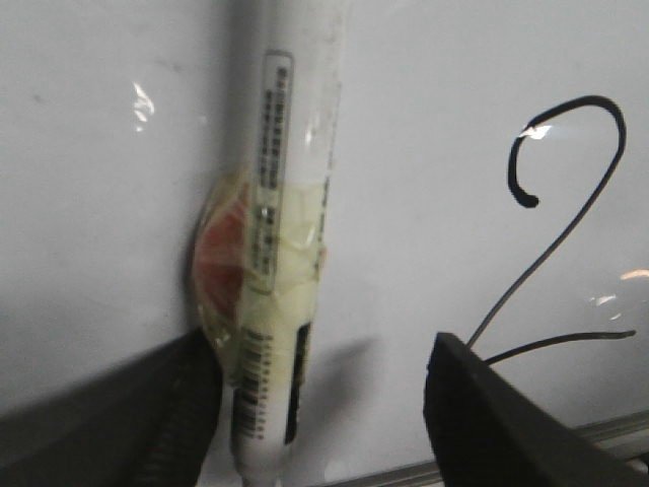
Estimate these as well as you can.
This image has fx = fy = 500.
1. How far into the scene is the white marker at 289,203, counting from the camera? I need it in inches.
3.3 inches
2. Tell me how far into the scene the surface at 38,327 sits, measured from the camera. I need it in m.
0.096 metres
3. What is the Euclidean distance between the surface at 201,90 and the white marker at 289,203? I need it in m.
0.028 metres
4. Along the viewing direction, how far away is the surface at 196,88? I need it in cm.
9.2 centimetres
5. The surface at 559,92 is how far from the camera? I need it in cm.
12.3 centimetres
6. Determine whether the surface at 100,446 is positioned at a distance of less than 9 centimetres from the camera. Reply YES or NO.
YES
